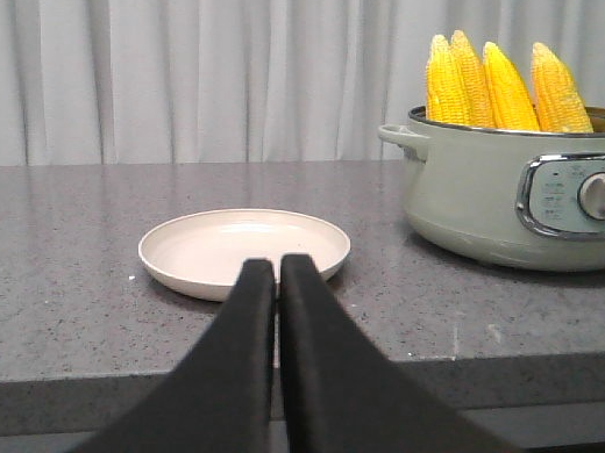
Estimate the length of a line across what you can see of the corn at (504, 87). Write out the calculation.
Actual span ≈ 3.9 cm
Edge pixels: (489, 92), (523, 83)
Apparent span = √((523 − 489)² + (92 − 83)²) = 35 px
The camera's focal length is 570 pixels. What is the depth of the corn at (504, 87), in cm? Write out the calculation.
Depth = focal length × actual span / apparent span = 570 × 3.9 / 35 = 63.5 cm
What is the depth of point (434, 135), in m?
0.555
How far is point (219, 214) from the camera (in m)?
0.630
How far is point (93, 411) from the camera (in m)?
0.384
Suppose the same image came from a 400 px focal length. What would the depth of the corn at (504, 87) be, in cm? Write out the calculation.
Depth = focal length × actual span / apparent span = 400 × 3.9 / 35 = 44.6 cm
